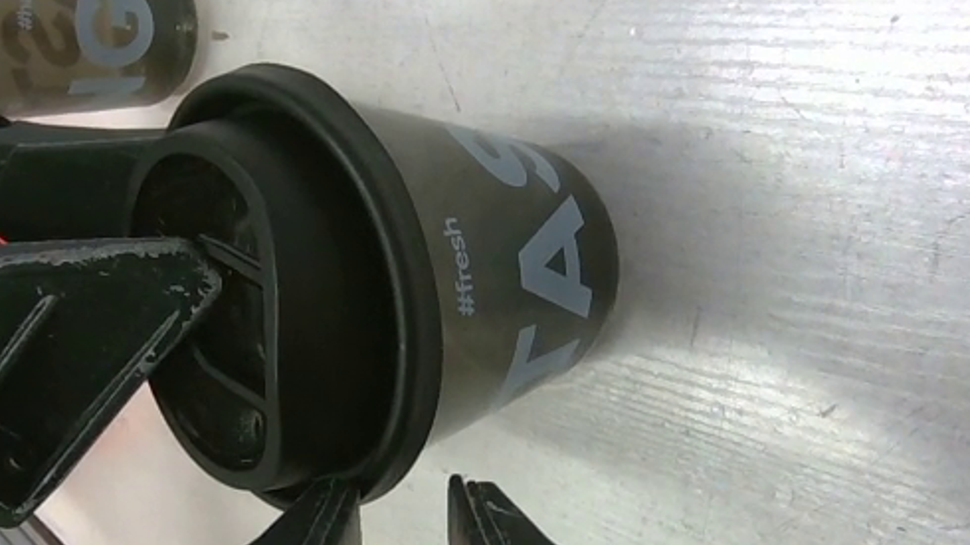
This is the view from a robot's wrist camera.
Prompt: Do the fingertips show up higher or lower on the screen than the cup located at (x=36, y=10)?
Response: Lower

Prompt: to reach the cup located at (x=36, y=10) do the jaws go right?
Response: No

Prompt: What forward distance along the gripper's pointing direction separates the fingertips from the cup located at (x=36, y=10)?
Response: 175 mm

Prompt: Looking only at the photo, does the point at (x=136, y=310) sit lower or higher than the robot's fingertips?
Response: Higher

